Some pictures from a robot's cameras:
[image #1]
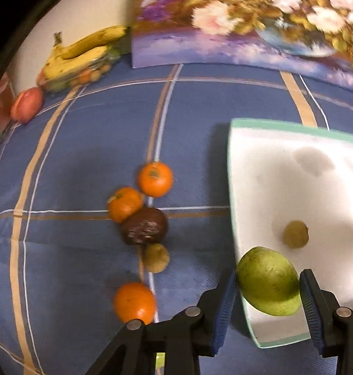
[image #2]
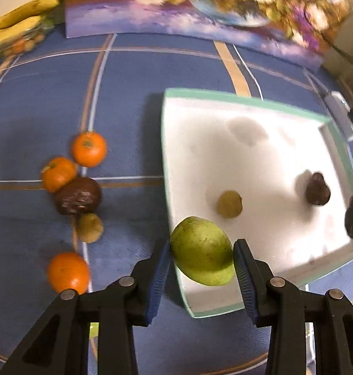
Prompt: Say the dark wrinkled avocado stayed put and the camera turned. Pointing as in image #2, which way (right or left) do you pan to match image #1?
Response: Left

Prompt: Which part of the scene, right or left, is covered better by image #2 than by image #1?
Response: Right

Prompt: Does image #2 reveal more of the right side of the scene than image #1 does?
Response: Yes

